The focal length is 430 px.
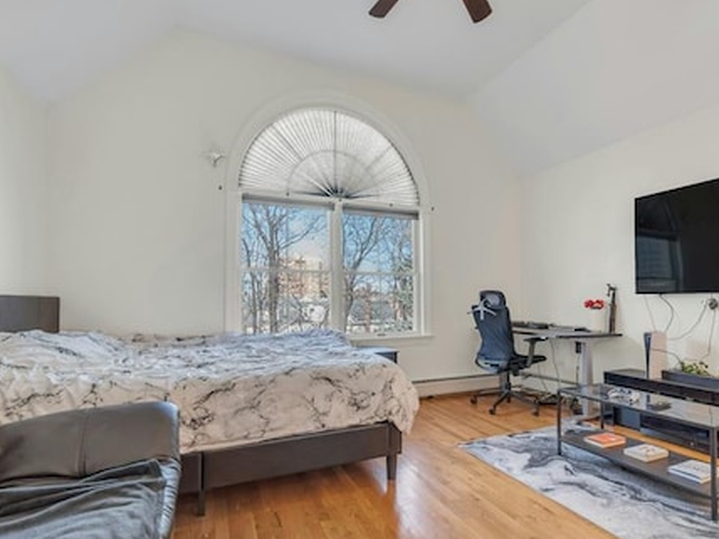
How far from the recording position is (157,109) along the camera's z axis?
3.83 meters

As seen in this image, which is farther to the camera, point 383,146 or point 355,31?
point 383,146

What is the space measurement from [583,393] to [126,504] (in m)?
2.54

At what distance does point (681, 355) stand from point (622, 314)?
64cm

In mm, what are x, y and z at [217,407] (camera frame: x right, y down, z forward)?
(-676, 672, 2098)

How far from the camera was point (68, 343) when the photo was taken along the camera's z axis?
2.51m

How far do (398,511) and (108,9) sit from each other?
3.60 meters

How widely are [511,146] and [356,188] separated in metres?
1.92

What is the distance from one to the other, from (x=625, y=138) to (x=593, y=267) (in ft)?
4.02

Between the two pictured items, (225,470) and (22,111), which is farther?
(22,111)

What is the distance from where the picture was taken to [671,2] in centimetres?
289

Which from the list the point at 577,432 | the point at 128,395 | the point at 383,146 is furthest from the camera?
the point at 383,146

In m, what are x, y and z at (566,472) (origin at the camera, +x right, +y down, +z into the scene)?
(1.25, 1.22, 2.44)

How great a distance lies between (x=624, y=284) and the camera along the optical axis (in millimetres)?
3834

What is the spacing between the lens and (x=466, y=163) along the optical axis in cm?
489

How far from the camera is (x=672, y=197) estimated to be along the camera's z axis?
3.35 m

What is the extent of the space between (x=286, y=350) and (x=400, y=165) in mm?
2527

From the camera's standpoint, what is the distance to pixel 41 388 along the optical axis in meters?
1.89

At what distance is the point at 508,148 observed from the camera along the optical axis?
4994 millimetres

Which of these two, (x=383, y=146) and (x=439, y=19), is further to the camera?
(x=383, y=146)

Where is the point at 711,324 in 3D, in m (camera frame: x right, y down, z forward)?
(2.71, 0.43, 3.11)

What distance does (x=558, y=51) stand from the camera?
3.72 meters

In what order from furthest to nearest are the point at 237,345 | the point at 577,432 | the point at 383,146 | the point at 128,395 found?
the point at 383,146 > the point at 237,345 > the point at 577,432 > the point at 128,395
